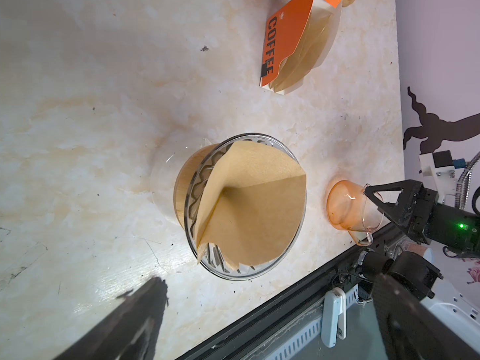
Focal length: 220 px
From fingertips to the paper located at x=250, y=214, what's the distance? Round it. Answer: About 12 centimeters.
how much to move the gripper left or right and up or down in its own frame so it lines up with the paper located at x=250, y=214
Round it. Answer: Left: 1 centimeter and down: 5 centimeters.
